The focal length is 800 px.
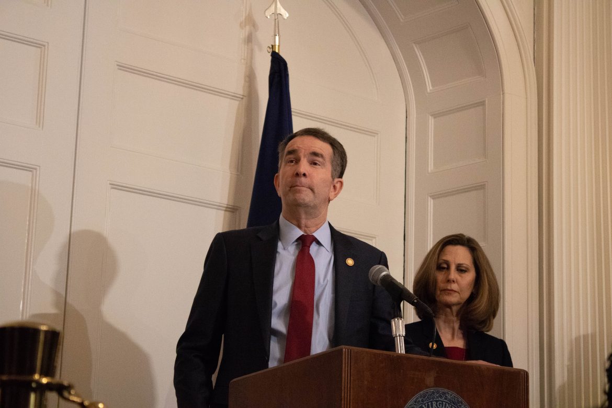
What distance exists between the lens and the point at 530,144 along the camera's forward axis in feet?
16.0

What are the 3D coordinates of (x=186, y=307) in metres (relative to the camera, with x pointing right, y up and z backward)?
(-0.61, -0.53, -4.12)

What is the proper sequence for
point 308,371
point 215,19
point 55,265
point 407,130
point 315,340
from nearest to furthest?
point 308,371
point 315,340
point 55,265
point 215,19
point 407,130

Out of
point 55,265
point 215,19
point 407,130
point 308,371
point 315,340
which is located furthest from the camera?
point 407,130

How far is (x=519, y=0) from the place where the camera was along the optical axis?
16.4 ft

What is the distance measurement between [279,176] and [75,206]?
48.0 inches

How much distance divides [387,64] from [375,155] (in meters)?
0.66

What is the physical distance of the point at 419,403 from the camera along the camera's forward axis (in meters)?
1.99

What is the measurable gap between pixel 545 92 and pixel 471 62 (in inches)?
19.4

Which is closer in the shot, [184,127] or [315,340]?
[315,340]

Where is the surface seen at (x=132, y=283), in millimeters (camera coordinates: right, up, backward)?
(-856, -390, -3951)

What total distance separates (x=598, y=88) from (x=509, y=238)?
1112mm

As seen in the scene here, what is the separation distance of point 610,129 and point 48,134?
3.27 m

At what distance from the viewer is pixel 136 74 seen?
4188mm

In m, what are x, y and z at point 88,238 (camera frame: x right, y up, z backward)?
(-1.04, -0.16, -3.83)

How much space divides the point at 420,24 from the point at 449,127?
69cm

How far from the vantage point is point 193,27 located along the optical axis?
446cm

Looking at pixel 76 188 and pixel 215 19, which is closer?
pixel 76 188

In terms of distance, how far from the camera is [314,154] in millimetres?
3096

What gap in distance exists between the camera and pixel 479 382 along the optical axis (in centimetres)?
211

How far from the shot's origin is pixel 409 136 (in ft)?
17.5

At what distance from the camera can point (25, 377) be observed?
0.81 metres

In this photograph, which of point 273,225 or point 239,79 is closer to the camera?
point 273,225
